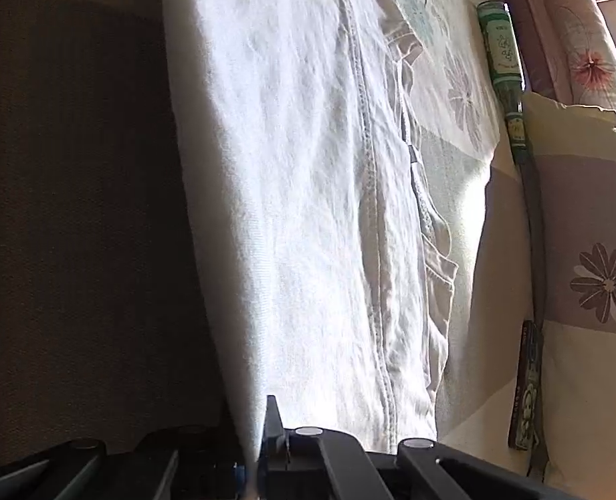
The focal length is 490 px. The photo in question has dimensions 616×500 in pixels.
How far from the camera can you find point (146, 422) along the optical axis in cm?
15.4

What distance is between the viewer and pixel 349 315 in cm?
24.2

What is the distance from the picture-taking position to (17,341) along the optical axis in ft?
0.428

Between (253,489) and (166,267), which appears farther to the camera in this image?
(166,267)

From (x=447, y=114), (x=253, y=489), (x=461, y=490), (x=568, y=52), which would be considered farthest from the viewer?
(x=568, y=52)

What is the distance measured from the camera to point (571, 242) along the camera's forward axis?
623 millimetres

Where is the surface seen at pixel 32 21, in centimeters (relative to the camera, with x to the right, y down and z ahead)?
(-9.4, -8.4, 14.4)

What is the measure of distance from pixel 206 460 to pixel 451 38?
55.3 cm

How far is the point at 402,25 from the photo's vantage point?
0.374 m

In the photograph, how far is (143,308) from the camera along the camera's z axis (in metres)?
0.160

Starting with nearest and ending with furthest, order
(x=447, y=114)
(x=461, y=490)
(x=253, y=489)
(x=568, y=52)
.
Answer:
(x=461, y=490)
(x=253, y=489)
(x=447, y=114)
(x=568, y=52)

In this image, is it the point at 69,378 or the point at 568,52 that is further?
the point at 568,52

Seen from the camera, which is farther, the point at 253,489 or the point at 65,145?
the point at 65,145

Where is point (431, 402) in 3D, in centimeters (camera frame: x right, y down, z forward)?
(8.8, 10.4, 32.9)

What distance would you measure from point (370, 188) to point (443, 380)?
173mm

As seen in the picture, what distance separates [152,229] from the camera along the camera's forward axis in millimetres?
167

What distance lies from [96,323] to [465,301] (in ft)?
1.122

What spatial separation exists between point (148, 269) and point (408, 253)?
190mm

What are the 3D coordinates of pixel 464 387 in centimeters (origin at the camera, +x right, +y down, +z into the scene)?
(13.6, 11.4, 40.0)

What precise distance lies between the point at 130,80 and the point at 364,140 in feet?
0.478

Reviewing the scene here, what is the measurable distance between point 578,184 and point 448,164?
32.7cm

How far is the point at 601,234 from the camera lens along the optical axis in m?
0.605

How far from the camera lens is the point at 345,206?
0.248 m
